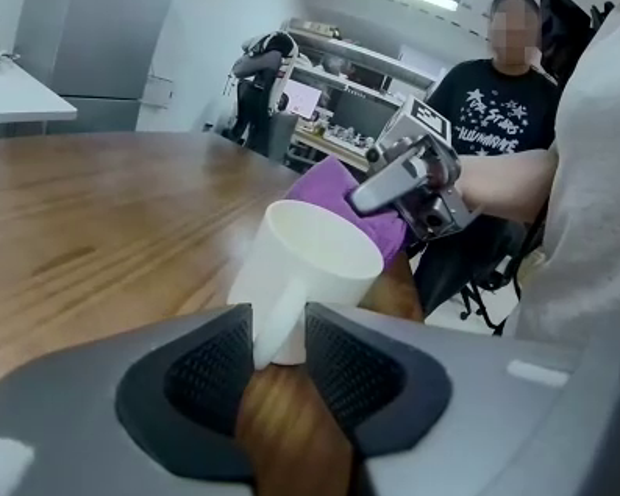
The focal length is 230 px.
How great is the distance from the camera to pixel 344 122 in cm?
228.7

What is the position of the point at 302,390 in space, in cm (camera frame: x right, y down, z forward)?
(-0.3, 10.3, 16.5)

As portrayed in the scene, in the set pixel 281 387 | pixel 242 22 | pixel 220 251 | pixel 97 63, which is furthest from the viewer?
pixel 242 22

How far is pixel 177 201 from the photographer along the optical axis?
0.263 meters

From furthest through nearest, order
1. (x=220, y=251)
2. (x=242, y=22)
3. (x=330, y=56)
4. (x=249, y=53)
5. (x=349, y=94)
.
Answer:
1. (x=330, y=56)
2. (x=349, y=94)
3. (x=242, y=22)
4. (x=249, y=53)
5. (x=220, y=251)

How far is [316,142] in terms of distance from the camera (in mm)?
1891

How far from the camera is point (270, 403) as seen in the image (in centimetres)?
14.7

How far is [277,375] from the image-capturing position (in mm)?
167

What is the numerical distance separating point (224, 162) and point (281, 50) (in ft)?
3.507

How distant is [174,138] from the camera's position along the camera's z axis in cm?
44.5

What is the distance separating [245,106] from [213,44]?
63.9 cm

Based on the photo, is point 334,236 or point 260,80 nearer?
point 334,236

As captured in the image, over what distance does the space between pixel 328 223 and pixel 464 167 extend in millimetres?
235

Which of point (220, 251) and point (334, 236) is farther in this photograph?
point (220, 251)

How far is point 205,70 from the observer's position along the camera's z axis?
1.513 m

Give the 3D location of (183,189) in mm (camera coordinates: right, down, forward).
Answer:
(-178, -77, 293)

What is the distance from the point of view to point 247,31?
5.383 feet

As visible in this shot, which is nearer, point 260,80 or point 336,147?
point 260,80

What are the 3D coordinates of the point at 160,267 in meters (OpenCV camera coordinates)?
(-0.126, 0.022, 0.180)

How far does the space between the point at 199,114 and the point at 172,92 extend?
459mm

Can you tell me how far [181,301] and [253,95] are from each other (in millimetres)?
1988

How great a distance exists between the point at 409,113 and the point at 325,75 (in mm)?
2932

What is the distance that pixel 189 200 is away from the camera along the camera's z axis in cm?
28.0
